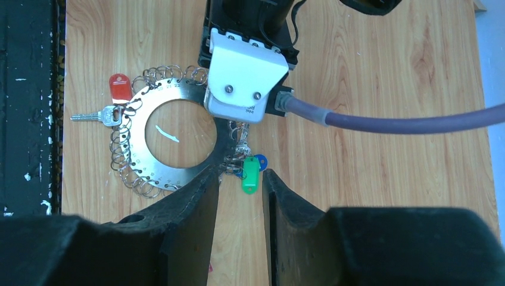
If this photo were flipped top-to-bottom, would the green tag at pixel [251, 163] be to the right or left of the thin silver key at pixel [104, 116]?
Right.
On the horizontal interval spanning the centers of the green tag at pixel [251, 163] and the red tag at pixel [119, 84], which end, left or right, is the green tag at pixel [251, 163] at?
Right.
If the red tag at pixel [119, 84] were slid straight up to the top edge of the photo, would it still be in the left half?
Yes.
